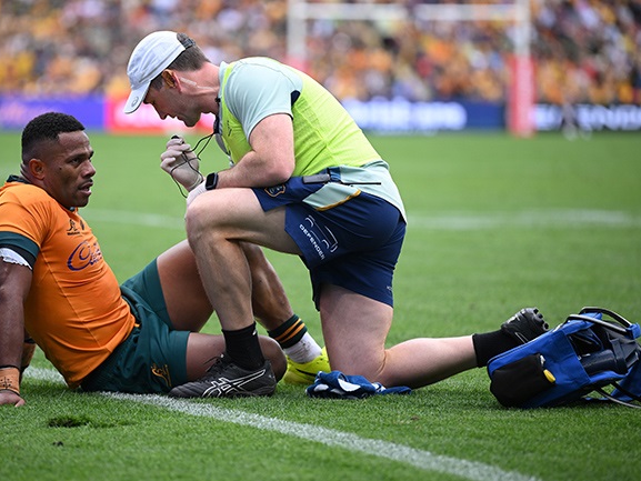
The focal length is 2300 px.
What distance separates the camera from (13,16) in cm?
7257

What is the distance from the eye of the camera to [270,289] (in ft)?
36.5

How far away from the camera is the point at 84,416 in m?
9.24

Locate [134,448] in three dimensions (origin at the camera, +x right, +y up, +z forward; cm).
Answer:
(-66, -74, 825)

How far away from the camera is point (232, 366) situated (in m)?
10.2

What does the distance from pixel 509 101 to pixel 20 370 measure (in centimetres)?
5797

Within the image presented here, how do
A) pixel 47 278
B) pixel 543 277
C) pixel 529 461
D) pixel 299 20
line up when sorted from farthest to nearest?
pixel 299 20
pixel 543 277
pixel 47 278
pixel 529 461

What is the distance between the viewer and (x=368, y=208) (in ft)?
33.1

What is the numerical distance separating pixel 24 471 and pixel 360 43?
62.2 metres

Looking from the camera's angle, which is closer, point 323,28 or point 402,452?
point 402,452

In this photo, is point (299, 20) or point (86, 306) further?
point (299, 20)

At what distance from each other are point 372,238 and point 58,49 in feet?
201

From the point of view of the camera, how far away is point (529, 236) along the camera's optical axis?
80.4 feet

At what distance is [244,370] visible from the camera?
10.2 m

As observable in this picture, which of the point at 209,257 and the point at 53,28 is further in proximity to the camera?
the point at 53,28

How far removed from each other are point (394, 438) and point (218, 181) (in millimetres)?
2148

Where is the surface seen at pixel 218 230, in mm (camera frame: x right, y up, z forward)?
(-442, 43, 9966)

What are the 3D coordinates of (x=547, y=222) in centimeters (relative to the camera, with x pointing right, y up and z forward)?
(265, 21, 2694)

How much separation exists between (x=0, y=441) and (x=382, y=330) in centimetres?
243

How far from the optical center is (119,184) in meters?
36.9

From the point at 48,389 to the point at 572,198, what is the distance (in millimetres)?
22461

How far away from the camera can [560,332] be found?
9.62 metres

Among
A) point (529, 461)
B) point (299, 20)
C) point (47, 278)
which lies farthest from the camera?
point (299, 20)
